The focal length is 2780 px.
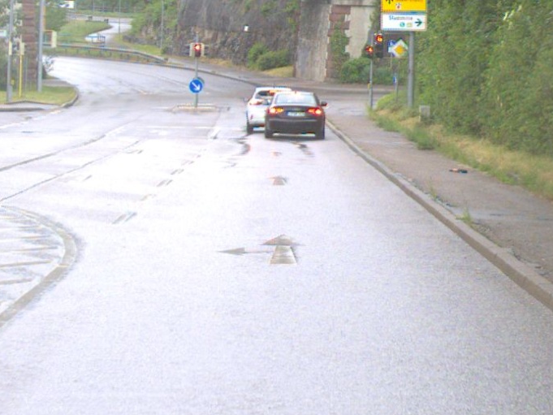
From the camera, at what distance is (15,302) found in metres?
19.5

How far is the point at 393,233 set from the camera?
29.6 metres

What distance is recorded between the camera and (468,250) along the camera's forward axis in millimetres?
26670

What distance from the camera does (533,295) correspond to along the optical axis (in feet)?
69.0

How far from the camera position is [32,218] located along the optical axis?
31966 mm

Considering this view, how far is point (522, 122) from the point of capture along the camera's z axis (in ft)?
213

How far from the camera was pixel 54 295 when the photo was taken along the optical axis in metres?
20.4

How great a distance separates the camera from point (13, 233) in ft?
93.5
